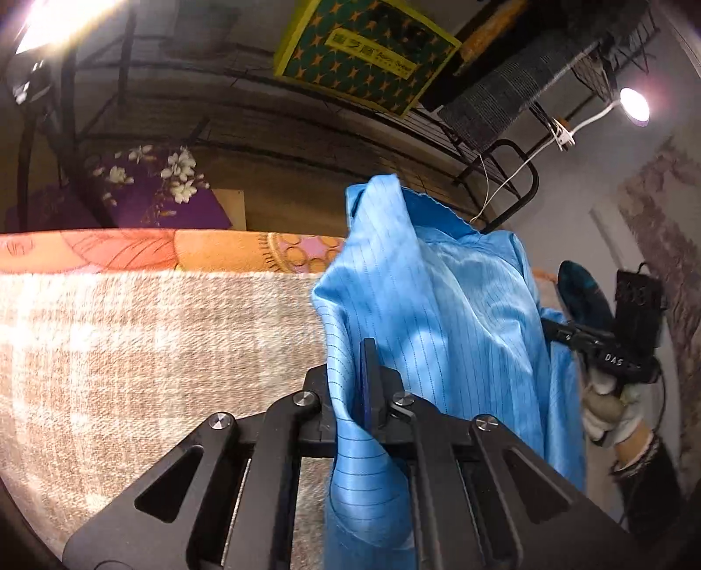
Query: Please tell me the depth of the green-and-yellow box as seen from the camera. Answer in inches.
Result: 15.1 in
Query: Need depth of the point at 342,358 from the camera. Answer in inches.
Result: 4.0 in
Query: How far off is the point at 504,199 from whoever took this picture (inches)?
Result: 53.1 in
